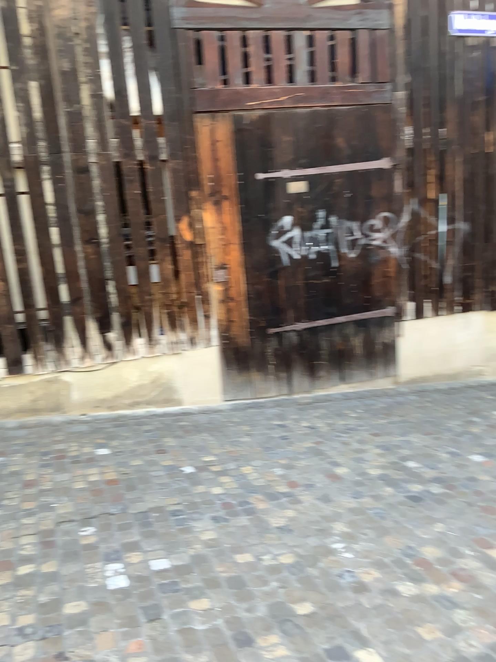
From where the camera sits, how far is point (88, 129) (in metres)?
4.33

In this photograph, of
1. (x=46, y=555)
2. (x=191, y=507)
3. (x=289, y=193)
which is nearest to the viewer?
(x=46, y=555)

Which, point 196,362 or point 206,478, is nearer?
point 206,478

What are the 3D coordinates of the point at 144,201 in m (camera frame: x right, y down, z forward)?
(-0.86, -1.05, 4.56)

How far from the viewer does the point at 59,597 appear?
2385 mm

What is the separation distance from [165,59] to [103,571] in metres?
3.77

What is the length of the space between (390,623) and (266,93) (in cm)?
406

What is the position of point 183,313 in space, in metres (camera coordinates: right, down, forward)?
(-0.57, -0.14, 4.82)

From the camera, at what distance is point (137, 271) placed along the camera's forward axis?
183 inches

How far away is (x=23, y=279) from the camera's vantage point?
14.4ft

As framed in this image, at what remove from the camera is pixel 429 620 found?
2279 mm

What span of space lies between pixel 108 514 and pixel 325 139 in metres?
3.59

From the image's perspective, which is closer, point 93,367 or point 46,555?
point 46,555

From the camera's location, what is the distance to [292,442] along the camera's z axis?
4.21 meters

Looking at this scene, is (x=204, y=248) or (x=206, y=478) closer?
(x=206, y=478)

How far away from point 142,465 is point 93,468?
0.32 meters

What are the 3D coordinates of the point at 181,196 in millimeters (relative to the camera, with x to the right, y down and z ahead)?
(-575, -1116, 4637)

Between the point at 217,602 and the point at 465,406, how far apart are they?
3.36 metres

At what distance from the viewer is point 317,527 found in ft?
9.84

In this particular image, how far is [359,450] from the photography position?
13.3ft

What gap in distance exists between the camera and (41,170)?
4.31 m

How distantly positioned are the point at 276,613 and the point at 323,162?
3787 millimetres

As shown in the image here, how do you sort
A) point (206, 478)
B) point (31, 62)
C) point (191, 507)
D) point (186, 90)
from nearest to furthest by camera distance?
point (191, 507) < point (206, 478) < point (31, 62) < point (186, 90)
